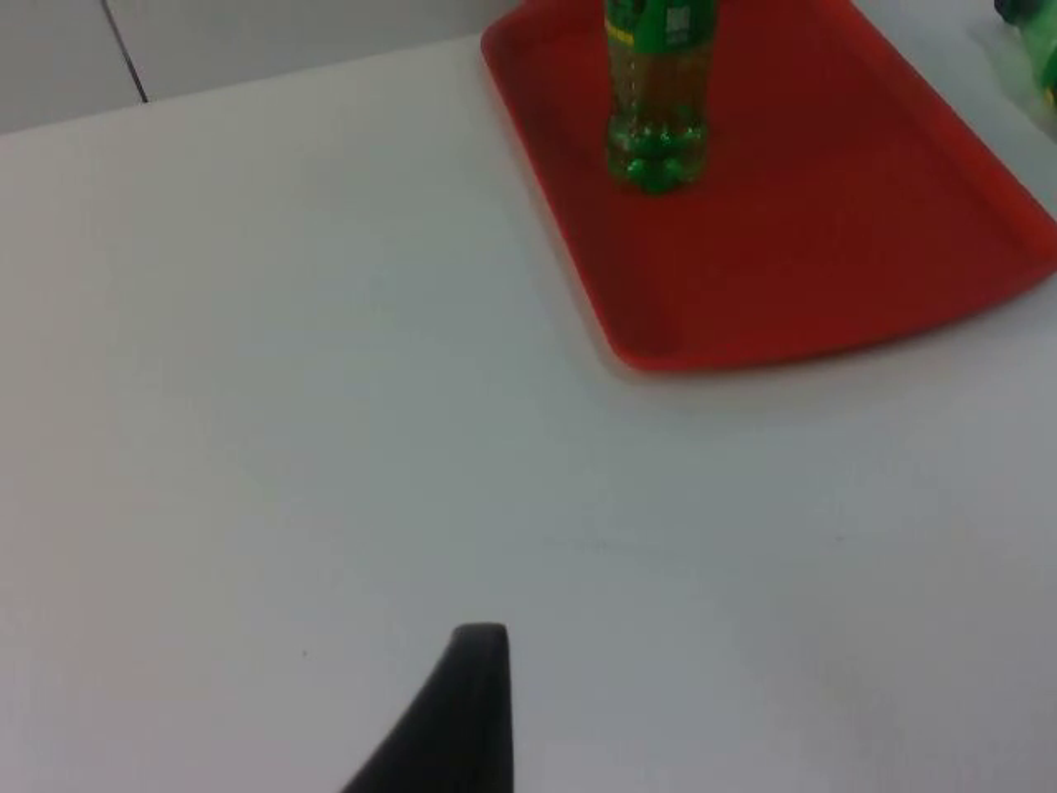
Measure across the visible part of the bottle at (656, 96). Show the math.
Actual size ≈ 5.1 cm
Endpoints: (613, 96), (704, 96)
Size in pixels = 704 - 613 = 91 px
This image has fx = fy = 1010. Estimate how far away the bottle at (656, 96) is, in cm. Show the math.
Distance from the camera = focal length * actual size / size in pixels = 1010 * 5.1 / 91 = 56.6 cm
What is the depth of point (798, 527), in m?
0.455
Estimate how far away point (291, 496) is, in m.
0.483
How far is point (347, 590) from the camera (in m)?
0.448
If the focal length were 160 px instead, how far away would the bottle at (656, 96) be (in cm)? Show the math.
Distance from the camera = focal length * actual size / size in pixels = 160 * 5.1 / 91 = 9.0 cm
